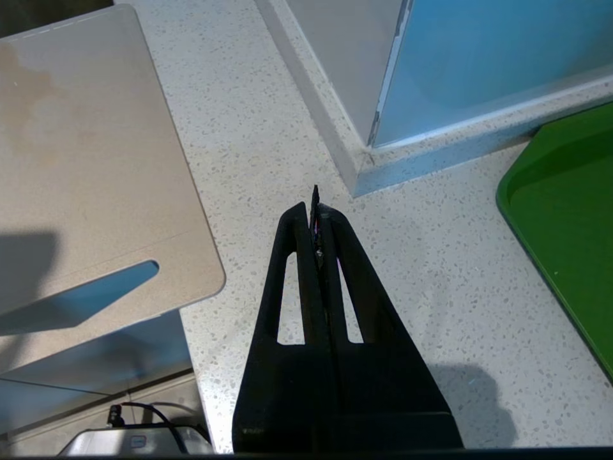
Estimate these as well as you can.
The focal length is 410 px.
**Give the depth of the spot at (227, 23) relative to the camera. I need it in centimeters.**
46.2

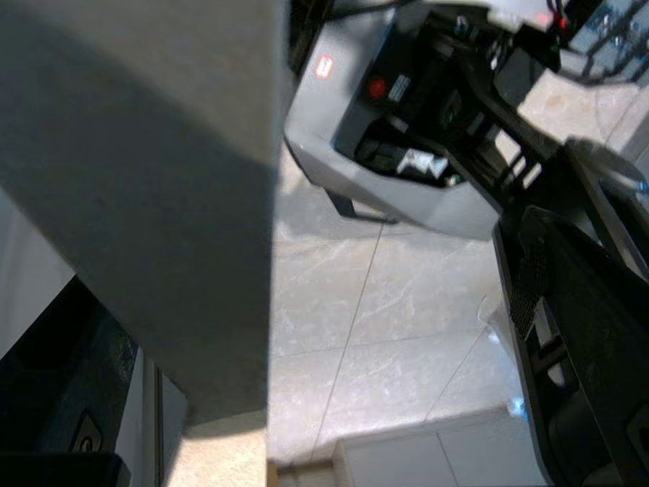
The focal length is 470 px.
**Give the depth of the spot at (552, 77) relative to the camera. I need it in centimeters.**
102.9

